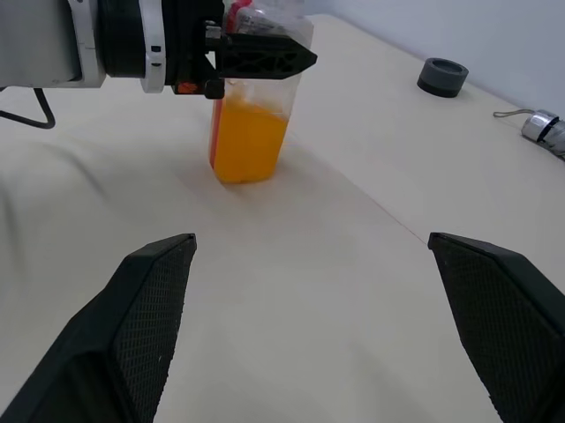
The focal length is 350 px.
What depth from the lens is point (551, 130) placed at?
428mm

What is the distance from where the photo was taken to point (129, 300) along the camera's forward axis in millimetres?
63

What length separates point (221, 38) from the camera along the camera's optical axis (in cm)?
21.1

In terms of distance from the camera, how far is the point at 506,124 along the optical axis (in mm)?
479

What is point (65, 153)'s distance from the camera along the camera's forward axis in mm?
300

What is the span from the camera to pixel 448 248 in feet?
0.305

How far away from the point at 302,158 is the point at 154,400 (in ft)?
0.974

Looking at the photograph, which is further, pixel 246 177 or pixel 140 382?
pixel 246 177

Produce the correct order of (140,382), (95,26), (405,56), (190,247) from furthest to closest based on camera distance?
(405,56), (95,26), (190,247), (140,382)

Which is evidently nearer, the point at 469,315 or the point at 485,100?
the point at 469,315

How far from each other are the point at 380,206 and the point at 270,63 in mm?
156

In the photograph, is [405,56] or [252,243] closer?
[252,243]

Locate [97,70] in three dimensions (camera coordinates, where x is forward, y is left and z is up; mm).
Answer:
(201, 107, 82)

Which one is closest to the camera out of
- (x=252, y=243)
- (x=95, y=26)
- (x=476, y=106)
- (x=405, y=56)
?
(x=95, y=26)

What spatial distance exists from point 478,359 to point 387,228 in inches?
8.62

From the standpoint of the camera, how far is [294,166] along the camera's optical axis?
0.338 meters

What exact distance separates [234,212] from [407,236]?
14.3cm

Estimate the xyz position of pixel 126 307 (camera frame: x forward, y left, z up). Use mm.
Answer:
(62, 28, -17)

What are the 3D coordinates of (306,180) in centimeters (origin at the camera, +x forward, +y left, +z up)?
(32.4, -2.5, 2.8)

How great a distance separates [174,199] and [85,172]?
82 millimetres

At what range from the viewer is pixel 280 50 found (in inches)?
9.20

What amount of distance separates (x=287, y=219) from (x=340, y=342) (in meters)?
0.107

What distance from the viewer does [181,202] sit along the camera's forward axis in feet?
0.913
